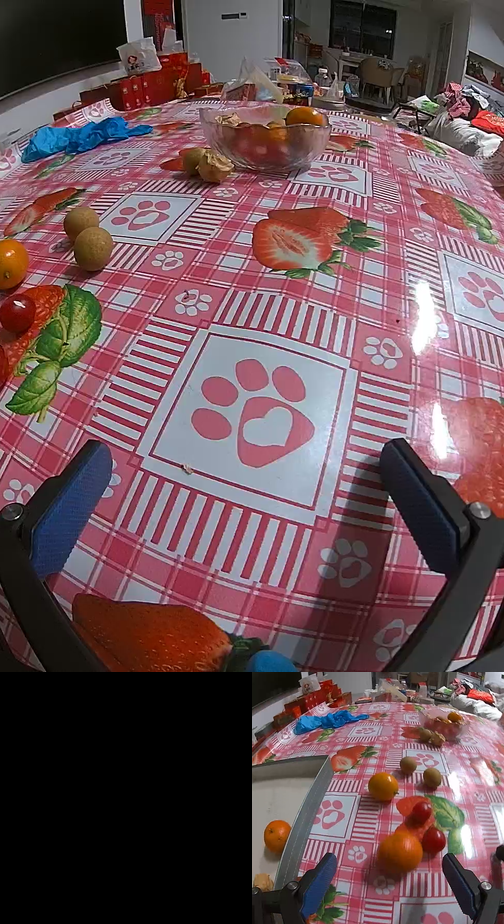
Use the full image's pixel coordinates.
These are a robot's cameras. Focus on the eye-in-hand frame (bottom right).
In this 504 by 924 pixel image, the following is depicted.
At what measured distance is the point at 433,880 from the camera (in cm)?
11.8

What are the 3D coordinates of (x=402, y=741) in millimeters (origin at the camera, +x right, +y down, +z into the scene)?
(48, -118, 294)

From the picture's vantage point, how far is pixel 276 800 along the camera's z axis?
0.20 metres

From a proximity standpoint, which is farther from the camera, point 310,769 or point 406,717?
point 406,717

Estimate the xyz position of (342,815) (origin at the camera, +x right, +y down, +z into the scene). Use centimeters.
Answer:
(-4.3, 2.1, 17.8)

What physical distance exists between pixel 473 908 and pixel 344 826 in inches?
5.80

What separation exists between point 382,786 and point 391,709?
0.45 meters

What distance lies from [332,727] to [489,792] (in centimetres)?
40.6

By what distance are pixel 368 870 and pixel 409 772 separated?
145 millimetres

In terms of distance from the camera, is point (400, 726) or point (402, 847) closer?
point (402, 847)

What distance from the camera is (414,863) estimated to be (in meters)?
0.11

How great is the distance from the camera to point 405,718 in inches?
15.85

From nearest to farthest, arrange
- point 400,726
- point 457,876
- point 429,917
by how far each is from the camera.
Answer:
point 457,876, point 429,917, point 400,726

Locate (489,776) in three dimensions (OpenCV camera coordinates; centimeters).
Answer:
(19.7, -4.4, 21.5)

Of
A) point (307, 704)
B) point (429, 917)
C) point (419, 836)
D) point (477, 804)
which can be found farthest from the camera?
point (307, 704)

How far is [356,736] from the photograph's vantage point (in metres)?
0.32

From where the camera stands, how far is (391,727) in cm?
35.0

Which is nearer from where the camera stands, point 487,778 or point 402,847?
point 402,847

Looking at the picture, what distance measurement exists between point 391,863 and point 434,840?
0.05 meters

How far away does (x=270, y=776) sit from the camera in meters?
0.24

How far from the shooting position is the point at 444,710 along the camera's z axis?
1.587 feet

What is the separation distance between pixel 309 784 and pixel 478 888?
0.777 feet

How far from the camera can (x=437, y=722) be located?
0.887ft
